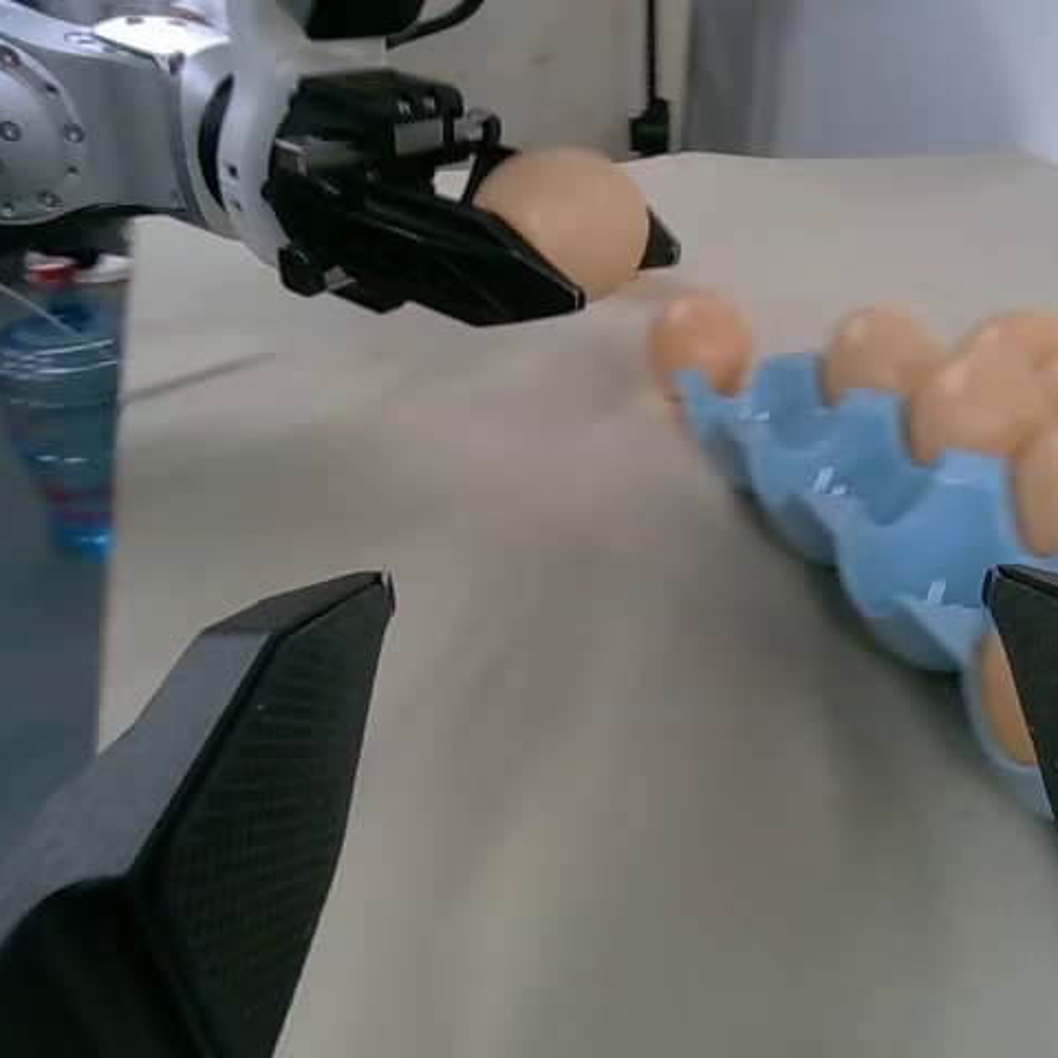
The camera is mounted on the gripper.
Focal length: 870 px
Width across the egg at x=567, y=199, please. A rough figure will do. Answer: ~47 millimetres
